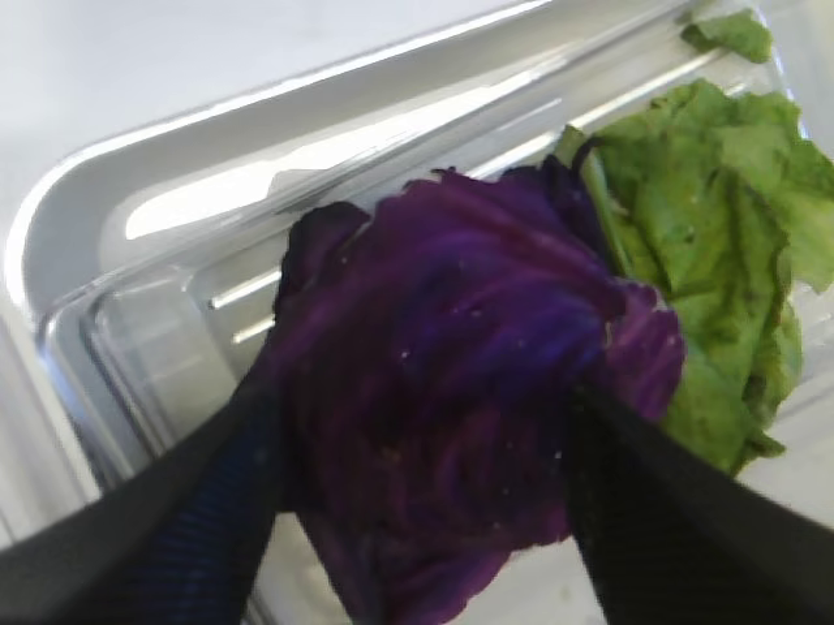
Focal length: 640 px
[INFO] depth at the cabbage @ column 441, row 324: 5.2 inches
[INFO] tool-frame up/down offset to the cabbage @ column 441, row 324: 0.6 inches up
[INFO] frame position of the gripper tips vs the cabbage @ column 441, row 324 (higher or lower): lower
